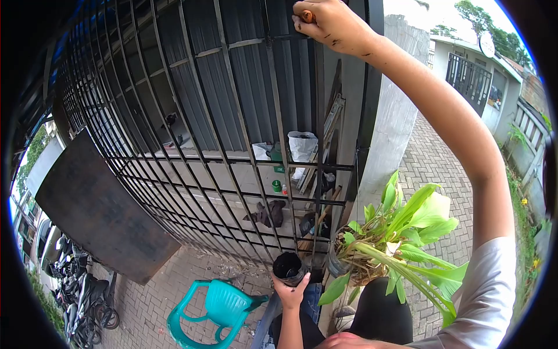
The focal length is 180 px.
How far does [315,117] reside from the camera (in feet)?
6.184

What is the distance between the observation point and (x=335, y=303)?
27.18 inches

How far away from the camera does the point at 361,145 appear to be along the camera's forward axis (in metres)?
0.462

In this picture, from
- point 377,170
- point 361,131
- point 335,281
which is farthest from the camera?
point 377,170

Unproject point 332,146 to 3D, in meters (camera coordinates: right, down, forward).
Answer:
(0.573, -0.352, 2.018)

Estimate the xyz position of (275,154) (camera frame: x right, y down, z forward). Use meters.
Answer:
(-0.102, -0.274, 2.188)

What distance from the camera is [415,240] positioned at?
0.401m

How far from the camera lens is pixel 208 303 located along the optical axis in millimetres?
1217

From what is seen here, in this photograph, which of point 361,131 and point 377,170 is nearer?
point 361,131

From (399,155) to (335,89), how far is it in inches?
49.39

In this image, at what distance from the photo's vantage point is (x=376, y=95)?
1.160 ft

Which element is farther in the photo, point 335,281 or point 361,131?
point 335,281

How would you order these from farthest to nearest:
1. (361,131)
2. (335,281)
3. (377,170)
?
1. (377,170)
2. (335,281)
3. (361,131)

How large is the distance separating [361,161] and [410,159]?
262.9 cm

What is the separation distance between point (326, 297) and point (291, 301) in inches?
4.37

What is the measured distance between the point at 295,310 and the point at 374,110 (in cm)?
59.5

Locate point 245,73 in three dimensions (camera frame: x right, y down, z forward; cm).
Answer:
(-43.1, -115.5, 173.2)

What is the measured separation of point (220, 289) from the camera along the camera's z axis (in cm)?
128.8

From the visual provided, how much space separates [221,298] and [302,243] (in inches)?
35.12

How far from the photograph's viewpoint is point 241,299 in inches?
48.45

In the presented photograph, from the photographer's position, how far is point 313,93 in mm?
1705

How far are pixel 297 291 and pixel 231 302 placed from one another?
1.181 meters
